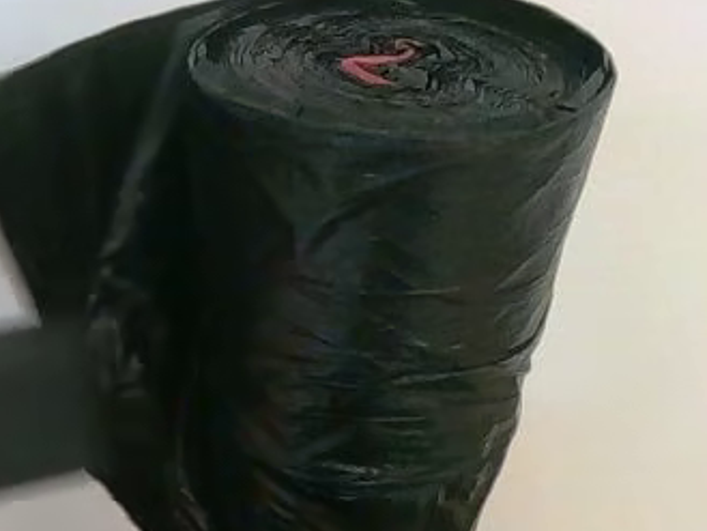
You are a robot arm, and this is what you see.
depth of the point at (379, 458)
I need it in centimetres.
Approximately 9.0 cm.
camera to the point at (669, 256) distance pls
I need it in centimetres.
Approximately 23.5 cm.
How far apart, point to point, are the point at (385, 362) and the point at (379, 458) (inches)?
Approximately 0.5 in.
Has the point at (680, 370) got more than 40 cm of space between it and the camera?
Nope.
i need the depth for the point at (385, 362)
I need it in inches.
Approximately 3.3 in.
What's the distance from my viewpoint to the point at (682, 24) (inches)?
Approximately 8.5 in.
